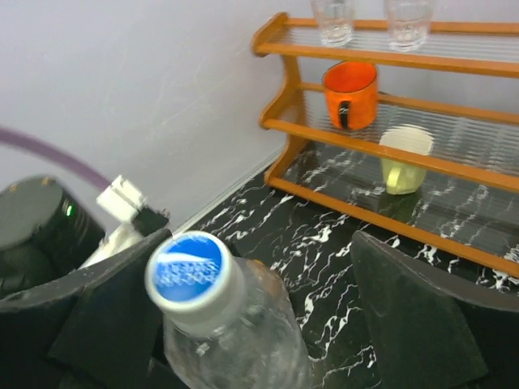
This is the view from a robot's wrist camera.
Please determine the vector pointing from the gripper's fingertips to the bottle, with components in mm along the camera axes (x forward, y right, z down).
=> (-29, -9, 33)
